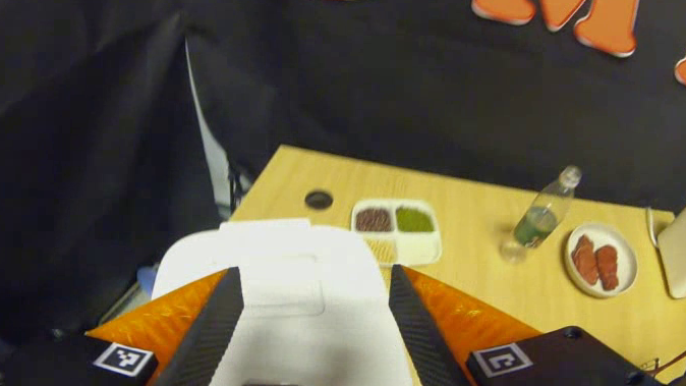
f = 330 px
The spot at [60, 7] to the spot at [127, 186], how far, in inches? Approximately 21.9in.
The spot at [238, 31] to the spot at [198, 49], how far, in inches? Approximately 5.8in.
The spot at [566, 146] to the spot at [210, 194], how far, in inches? Approximately 48.0in.
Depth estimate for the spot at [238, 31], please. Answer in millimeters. Somewhere near 700mm.
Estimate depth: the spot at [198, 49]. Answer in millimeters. The depth is 753mm.
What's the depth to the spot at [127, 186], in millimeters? I'd estimate 743mm.
